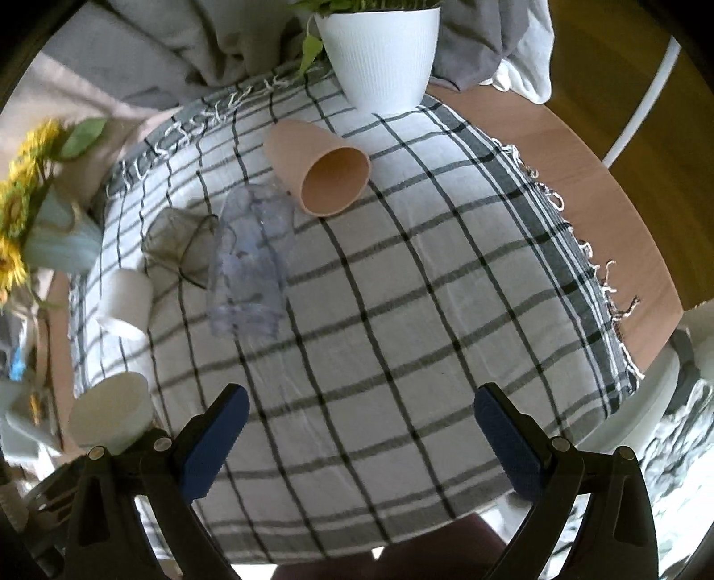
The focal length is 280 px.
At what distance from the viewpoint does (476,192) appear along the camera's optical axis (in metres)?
0.249

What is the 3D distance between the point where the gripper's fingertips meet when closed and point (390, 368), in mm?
91

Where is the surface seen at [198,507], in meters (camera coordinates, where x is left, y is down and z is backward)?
(0.173, 0.214, -0.194)

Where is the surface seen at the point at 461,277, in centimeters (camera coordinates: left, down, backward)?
(-8.8, -2.5, -22.8)

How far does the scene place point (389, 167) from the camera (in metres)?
0.269

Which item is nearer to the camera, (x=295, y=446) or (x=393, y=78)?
(x=295, y=446)

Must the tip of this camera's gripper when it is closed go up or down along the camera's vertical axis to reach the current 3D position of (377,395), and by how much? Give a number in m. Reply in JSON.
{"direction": "down", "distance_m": 0.035}

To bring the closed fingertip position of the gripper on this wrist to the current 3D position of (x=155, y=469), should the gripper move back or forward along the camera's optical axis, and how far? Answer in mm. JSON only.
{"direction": "back", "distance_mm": 79}

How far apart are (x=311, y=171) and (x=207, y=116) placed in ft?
0.888

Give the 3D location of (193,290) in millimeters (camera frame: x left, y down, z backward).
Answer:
(180, -17, -256)

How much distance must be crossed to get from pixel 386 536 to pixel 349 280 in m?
0.234

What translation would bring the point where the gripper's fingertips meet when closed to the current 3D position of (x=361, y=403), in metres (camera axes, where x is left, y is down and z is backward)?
(0.001, 0.041, -0.082)

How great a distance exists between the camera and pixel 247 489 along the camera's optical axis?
0.198 m

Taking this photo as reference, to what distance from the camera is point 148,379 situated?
23.7 cm

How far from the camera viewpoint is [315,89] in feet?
1.071

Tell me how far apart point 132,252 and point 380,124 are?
386 millimetres

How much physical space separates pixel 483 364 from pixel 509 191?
7.25 inches

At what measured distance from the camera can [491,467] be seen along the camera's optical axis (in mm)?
182

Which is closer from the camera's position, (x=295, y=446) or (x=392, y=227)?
(x=295, y=446)

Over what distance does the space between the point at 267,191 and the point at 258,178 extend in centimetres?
10.5

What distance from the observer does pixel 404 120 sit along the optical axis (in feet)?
0.946

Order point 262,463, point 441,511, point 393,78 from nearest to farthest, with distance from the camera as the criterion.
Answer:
point 441,511 < point 262,463 < point 393,78

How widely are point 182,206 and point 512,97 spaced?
528 mm

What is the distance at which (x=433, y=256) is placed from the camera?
23.6 centimetres

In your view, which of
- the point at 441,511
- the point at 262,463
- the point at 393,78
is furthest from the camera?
the point at 393,78

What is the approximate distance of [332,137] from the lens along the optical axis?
204 mm

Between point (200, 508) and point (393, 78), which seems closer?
point (200, 508)
